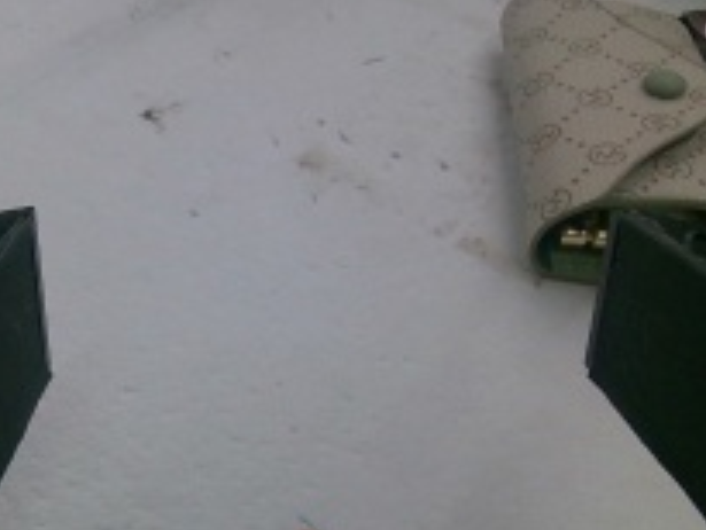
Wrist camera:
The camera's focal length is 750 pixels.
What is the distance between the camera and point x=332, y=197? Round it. I'd say 21 cm.
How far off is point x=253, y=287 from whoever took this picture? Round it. Approximately 18 cm.
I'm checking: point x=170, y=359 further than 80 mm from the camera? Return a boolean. True
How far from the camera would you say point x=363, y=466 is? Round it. Depth: 16 cm.
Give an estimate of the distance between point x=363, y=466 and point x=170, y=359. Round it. Approximately 5 cm.
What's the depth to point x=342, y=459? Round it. Looks like 16 cm.
